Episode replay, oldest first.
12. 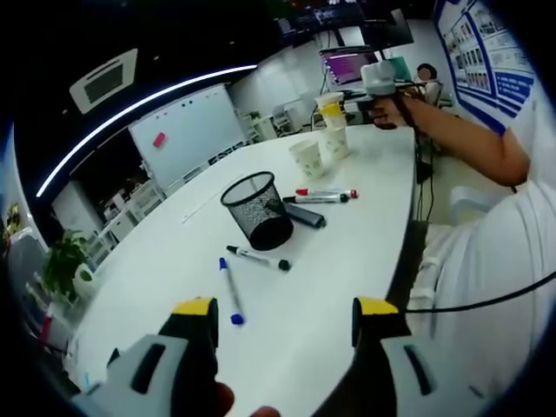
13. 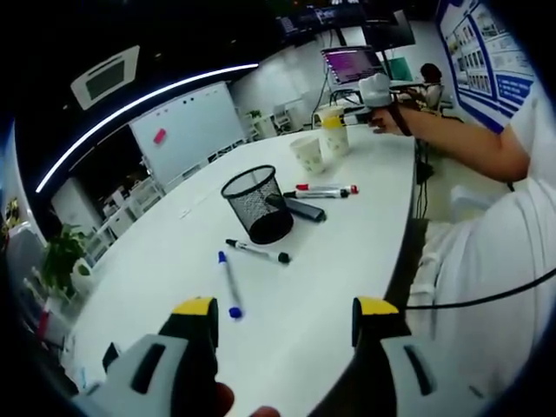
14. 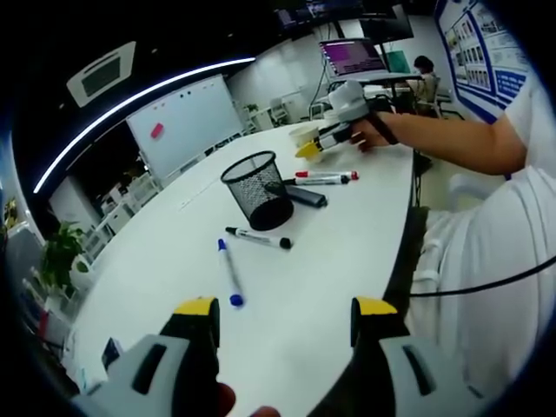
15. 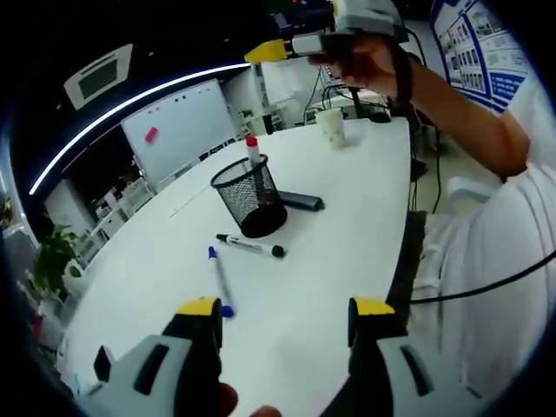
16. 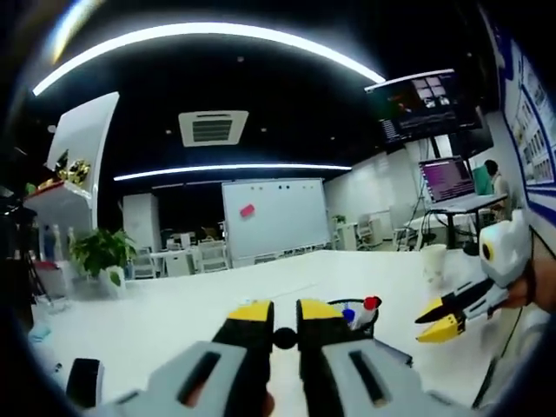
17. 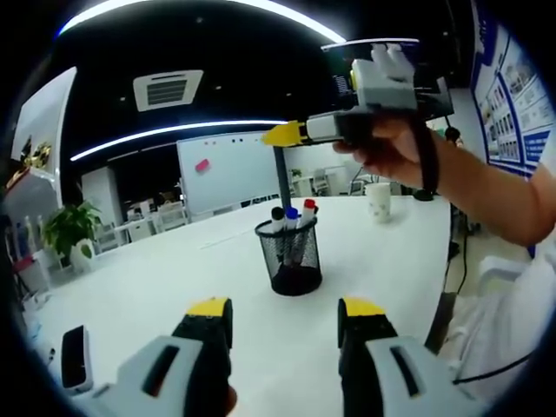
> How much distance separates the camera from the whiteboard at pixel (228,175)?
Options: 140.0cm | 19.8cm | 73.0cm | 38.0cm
140.0cm
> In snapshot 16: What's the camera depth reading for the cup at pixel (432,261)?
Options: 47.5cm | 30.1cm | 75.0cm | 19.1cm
30.1cm
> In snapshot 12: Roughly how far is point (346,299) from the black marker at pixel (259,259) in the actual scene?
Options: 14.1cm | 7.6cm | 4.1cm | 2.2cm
14.1cm
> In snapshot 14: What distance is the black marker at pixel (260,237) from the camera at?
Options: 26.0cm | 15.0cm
26.0cm
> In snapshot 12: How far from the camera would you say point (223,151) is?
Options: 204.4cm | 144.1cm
144.1cm
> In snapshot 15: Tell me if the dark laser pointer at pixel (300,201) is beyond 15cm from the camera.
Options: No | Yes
Yes
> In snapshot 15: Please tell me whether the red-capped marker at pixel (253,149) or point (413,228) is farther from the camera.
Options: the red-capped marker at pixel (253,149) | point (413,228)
point (413,228)
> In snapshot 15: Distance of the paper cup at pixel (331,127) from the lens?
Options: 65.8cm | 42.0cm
42.0cm
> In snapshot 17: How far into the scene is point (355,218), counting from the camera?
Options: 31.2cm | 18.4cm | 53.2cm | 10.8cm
53.2cm
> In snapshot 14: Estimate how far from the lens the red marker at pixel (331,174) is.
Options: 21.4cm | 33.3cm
33.3cm
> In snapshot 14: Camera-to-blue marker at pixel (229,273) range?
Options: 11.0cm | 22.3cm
22.3cm
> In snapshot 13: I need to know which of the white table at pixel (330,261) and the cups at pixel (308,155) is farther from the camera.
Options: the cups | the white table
the cups
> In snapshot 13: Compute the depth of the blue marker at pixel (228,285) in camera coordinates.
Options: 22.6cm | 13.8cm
22.6cm
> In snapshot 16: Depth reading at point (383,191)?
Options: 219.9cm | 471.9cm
471.9cm
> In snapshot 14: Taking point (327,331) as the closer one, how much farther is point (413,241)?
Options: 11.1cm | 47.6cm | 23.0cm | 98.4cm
11.1cm
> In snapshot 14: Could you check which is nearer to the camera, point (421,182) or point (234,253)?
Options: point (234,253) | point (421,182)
point (234,253)
